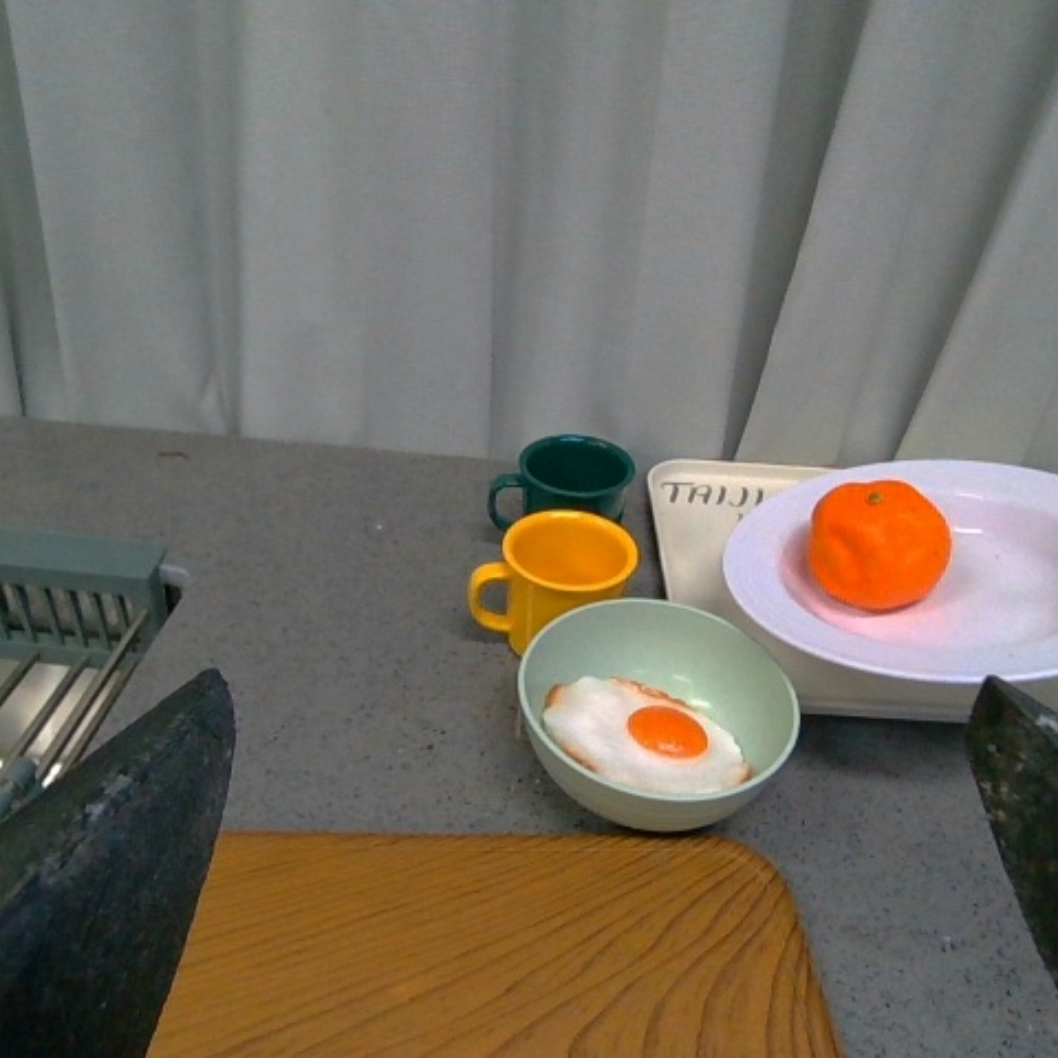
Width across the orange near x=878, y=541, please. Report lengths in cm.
6.9 centimetres
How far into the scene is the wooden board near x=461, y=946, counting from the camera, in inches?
14.1 inches
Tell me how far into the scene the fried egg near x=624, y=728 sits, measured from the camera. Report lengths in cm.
44.0 centimetres
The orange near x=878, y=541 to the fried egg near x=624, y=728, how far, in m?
0.160 metres
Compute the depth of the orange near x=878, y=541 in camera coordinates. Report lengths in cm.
44.4 centimetres
